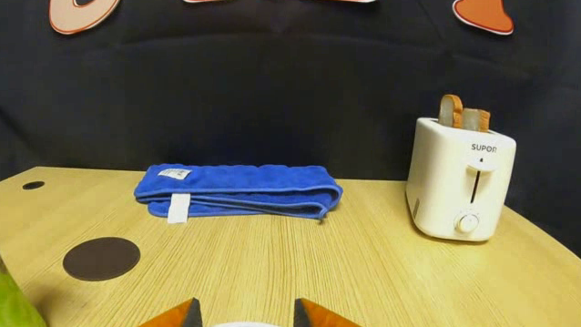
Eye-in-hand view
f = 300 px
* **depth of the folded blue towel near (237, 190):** 45.0 centimeters
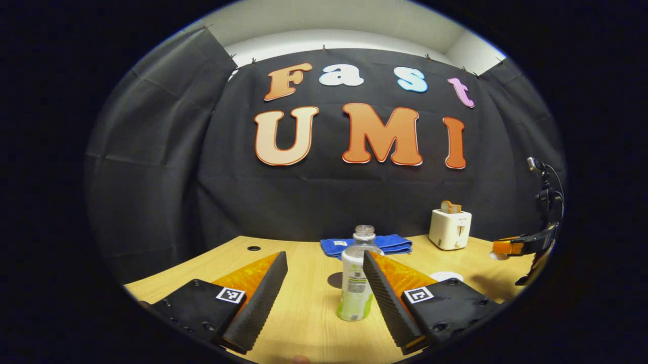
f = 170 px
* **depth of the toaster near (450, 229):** 42.6 centimeters
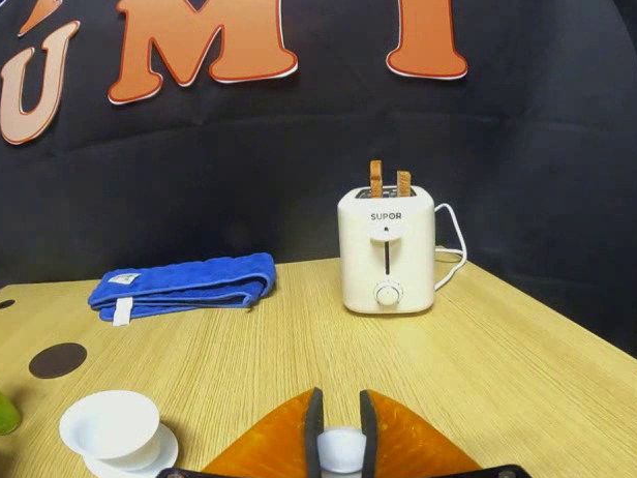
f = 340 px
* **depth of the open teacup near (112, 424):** 15.3 centimeters
